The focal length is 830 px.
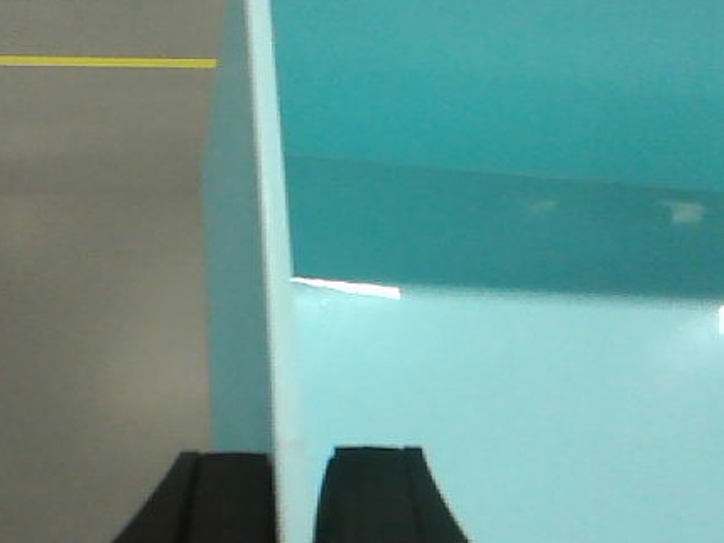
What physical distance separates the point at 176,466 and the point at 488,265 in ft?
0.477

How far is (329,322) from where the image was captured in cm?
20.7

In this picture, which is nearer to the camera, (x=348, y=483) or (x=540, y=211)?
(x=348, y=483)

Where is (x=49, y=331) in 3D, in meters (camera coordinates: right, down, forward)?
(-0.545, 0.105, 1.419)

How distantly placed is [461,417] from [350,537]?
114 mm

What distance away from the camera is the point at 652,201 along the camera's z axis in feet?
0.907

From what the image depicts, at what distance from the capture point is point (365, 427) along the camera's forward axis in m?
0.194

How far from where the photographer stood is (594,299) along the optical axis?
24.5 cm

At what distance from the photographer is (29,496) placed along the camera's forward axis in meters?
1.237

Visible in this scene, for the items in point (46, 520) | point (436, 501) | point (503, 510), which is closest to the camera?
point (436, 501)

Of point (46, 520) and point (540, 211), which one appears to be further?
point (46, 520)

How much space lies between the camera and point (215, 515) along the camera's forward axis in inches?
3.84

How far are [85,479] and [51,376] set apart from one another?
0.188 metres

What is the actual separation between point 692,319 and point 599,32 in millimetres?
91

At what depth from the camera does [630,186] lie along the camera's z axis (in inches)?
10.85

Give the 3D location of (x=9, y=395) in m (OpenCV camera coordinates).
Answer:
(-0.568, 0.201, 1.305)

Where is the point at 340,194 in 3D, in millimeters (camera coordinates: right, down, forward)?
(-6, -21, 231)

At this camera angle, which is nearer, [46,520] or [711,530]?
[711,530]

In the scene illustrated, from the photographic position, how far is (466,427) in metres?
0.202

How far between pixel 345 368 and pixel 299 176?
6.1cm

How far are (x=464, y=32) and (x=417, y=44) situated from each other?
0.012m

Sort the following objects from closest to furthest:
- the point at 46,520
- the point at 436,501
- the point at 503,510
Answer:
1. the point at 436,501
2. the point at 503,510
3. the point at 46,520

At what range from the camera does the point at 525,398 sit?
214mm
